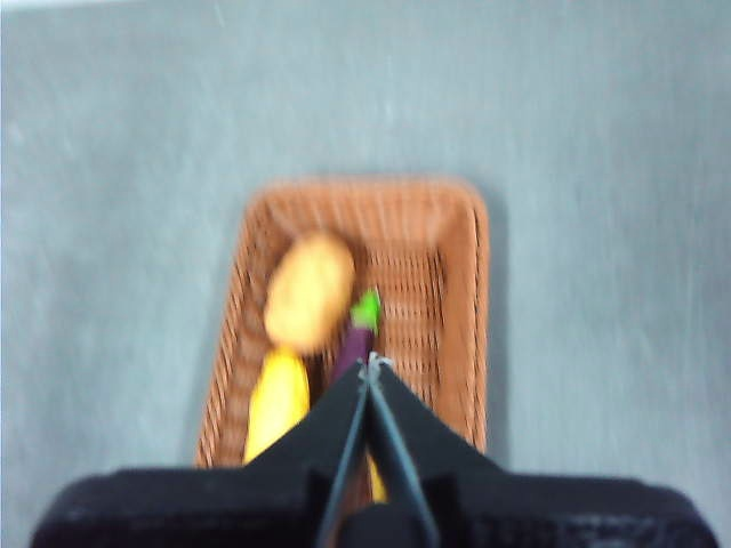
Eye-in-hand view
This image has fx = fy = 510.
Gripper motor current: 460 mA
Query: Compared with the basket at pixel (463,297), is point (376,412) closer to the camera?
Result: yes
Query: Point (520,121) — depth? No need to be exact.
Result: about 48 cm
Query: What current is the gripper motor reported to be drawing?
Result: The gripper motor is drawing 460 mA.
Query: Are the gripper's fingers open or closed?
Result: The gripper's fingers look closed, with their tips together.
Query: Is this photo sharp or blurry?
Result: Blurry
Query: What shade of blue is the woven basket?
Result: It's orange-brown, not blue
